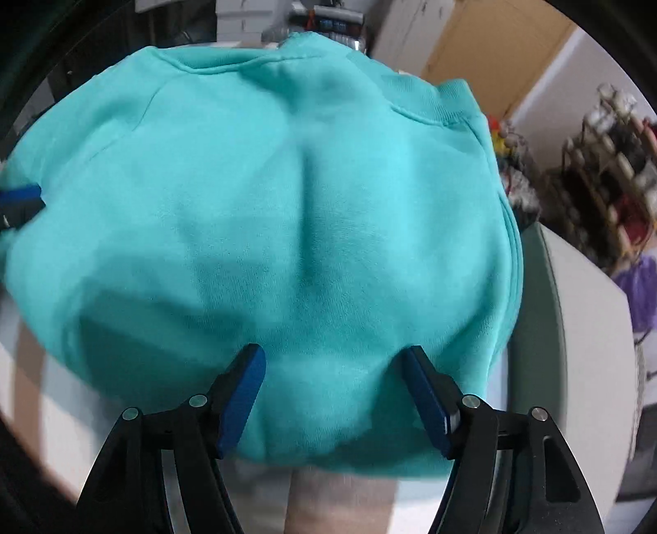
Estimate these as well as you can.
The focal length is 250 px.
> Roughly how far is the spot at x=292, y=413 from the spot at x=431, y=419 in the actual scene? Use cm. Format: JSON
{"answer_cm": 5.7}
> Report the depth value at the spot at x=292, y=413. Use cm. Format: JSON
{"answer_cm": 9.7}
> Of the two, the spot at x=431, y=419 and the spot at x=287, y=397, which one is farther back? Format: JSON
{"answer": "spot at x=287, y=397"}
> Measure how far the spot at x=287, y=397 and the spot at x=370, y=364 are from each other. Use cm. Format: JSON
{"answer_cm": 3.8}
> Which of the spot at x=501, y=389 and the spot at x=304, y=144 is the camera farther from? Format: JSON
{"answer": "spot at x=501, y=389"}
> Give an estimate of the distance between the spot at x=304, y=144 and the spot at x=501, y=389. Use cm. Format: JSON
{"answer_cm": 20.6}
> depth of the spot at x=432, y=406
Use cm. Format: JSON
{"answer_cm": 7.6}
